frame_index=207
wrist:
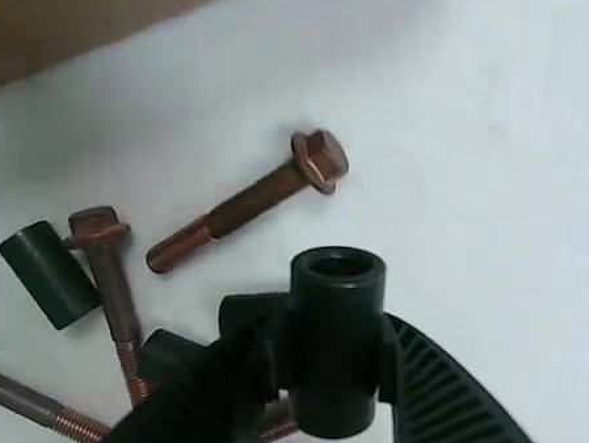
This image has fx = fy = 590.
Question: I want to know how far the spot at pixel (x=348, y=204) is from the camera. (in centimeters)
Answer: about 17.6 centimetres

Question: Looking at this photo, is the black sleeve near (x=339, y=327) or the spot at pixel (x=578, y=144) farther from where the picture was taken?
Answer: the spot at pixel (x=578, y=144)

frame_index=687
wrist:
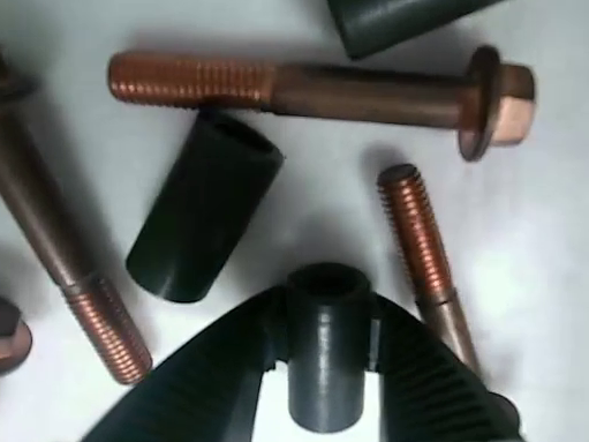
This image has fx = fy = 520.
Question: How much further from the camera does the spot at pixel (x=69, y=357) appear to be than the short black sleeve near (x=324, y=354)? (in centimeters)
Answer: about 2.3 centimetres

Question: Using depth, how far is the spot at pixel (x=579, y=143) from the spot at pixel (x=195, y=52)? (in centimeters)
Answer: about 7.8 centimetres

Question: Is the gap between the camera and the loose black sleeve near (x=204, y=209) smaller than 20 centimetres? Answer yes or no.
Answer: yes

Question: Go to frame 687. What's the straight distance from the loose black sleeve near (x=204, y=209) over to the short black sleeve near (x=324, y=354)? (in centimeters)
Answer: about 3.8 centimetres

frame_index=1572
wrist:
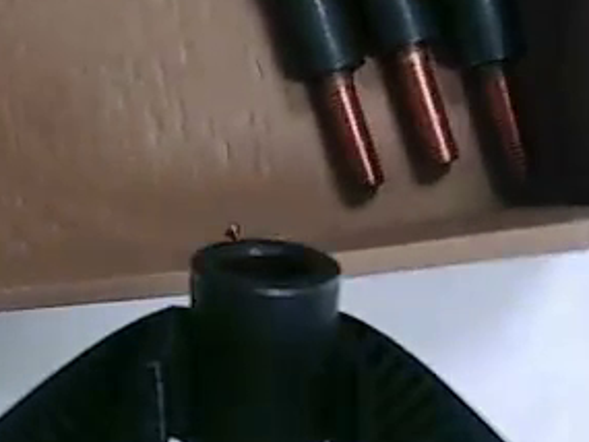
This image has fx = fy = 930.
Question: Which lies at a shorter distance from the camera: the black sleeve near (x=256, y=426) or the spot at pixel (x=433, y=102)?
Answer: the black sleeve near (x=256, y=426)

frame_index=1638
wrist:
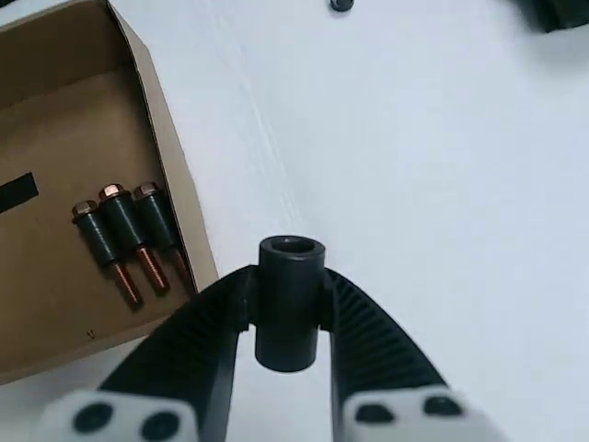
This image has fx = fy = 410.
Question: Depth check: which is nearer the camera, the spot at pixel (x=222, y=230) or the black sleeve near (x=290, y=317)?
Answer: the black sleeve near (x=290, y=317)

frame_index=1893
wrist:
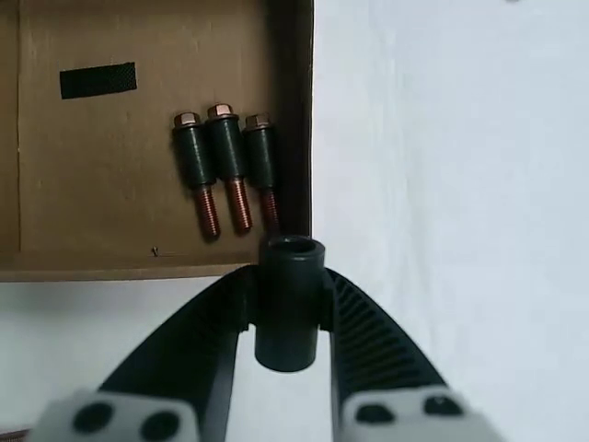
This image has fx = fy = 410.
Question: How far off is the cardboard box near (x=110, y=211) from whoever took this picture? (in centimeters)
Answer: about 25.8 centimetres

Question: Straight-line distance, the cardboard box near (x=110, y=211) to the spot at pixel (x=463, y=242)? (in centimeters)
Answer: about 21.7 centimetres

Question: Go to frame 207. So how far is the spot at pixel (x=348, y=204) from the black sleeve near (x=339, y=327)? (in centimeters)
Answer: about 6.0 centimetres

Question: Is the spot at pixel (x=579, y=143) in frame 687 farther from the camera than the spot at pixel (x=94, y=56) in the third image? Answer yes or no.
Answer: no

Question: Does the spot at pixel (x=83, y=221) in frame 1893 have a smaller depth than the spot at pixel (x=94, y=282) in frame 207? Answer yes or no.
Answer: no

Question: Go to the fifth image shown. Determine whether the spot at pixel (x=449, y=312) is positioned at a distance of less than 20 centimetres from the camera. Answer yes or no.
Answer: no

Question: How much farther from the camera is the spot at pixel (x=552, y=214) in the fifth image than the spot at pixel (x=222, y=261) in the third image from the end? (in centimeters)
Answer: 11.4 centimetres

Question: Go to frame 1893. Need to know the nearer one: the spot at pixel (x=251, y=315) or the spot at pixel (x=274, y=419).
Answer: the spot at pixel (x=251, y=315)

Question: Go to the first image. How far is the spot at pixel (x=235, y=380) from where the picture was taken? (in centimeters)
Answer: about 11.0 centimetres

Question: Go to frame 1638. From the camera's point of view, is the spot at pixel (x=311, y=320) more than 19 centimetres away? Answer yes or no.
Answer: no

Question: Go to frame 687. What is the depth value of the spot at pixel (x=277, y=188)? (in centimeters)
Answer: about 11.1 centimetres

